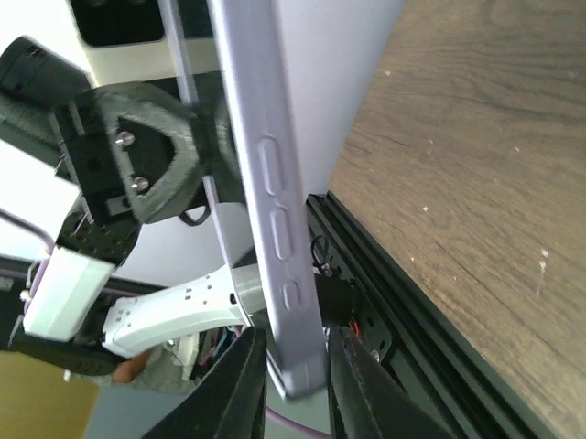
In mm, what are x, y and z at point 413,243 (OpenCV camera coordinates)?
(131, 26, 381)

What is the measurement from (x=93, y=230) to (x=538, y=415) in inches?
13.63

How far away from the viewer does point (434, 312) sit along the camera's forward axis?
0.34 metres

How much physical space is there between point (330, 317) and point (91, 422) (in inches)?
127.29

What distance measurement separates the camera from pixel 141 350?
41.4 centimetres

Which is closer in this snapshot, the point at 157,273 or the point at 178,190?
the point at 178,190

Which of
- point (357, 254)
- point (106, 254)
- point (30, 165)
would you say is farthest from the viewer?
point (30, 165)

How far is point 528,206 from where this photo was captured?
10.55 inches

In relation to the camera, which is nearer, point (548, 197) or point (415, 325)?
point (548, 197)

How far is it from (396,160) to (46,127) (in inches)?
14.54

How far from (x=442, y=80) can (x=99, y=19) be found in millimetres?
364

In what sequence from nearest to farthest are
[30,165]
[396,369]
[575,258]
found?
[575,258], [396,369], [30,165]

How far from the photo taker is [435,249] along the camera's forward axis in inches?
13.70

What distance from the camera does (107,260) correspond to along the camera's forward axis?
324 mm

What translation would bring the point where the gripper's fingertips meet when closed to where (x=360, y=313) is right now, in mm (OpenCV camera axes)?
(80, 77, 327)

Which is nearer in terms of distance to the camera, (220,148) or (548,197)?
(220,148)

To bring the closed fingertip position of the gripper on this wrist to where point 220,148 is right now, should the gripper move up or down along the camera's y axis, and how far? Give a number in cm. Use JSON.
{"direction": "up", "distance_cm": 5.9}

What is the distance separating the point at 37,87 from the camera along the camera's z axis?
21.8 centimetres

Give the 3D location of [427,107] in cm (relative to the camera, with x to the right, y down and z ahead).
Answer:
(16.1, -13.3, 42.1)

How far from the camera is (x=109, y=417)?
2.84 metres

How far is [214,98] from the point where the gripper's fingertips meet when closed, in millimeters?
88

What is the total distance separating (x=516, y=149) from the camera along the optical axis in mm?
290

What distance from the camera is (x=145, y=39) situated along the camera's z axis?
0.17 metres

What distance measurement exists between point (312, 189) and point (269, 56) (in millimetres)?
647

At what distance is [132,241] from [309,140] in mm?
438

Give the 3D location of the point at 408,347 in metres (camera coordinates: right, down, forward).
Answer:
(0.115, 0.125, 0.348)

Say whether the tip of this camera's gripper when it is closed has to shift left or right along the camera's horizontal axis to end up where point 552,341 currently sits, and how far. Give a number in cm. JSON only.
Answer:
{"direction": "right", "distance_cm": 16.8}
